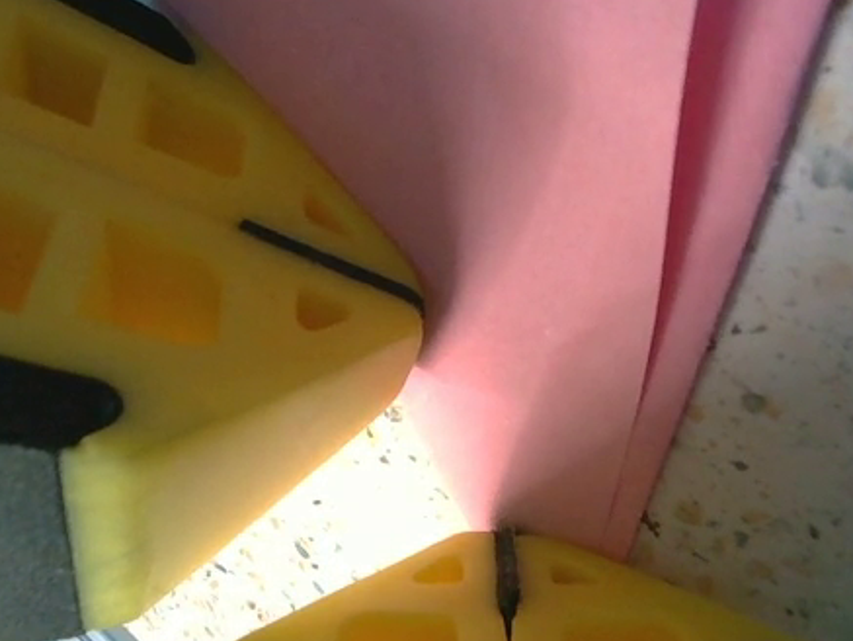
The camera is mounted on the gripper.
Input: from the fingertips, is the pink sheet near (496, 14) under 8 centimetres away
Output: yes
